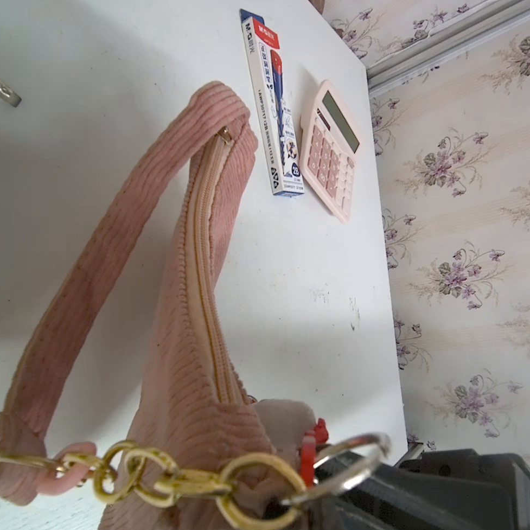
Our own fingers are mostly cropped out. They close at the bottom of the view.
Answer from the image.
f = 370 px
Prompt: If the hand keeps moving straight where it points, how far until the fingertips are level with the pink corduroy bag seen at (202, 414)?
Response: 2.3 centimeters

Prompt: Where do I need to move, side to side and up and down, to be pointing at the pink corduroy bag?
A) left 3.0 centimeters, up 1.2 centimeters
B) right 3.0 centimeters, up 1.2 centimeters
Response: A

